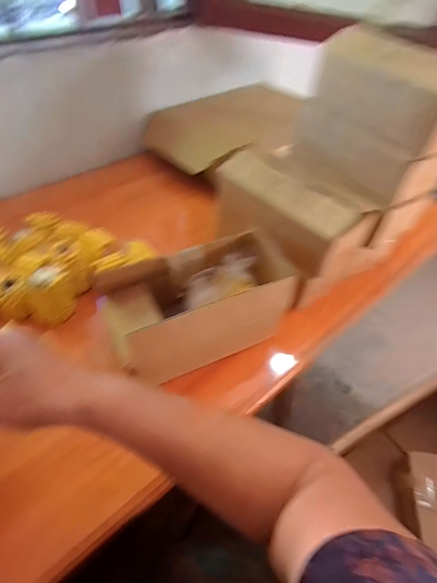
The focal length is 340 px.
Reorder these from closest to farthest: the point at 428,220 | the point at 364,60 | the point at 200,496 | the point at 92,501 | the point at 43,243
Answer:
the point at 200,496 < the point at 92,501 < the point at 364,60 < the point at 43,243 < the point at 428,220

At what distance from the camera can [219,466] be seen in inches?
10.29

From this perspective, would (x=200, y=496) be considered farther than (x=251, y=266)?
No

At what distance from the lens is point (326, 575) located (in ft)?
0.587

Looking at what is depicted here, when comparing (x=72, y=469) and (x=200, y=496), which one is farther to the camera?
(x=72, y=469)

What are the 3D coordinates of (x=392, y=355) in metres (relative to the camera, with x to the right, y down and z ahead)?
(0.706, 0.261, 1.371)

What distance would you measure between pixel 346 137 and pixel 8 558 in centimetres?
61.4

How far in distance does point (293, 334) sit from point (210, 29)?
71.1 cm

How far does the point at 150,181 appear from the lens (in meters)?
0.793

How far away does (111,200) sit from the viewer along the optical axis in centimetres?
72.3

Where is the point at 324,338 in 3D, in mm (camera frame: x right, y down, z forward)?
(159, 70, 507)

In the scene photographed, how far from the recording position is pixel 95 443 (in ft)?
1.265

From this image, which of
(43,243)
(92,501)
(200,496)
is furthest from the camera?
(43,243)

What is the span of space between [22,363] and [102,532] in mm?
209

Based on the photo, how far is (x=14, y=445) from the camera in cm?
37.5

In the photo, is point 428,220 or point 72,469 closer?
point 72,469

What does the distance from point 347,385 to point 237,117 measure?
3.150 feet

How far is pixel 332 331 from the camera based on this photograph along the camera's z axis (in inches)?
20.21

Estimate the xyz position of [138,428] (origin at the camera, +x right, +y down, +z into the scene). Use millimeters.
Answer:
(-62, 106, 261)

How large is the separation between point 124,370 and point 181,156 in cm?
50.7

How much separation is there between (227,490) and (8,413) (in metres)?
0.176

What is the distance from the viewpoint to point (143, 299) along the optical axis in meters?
0.421

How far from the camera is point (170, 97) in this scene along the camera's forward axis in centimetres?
84.1
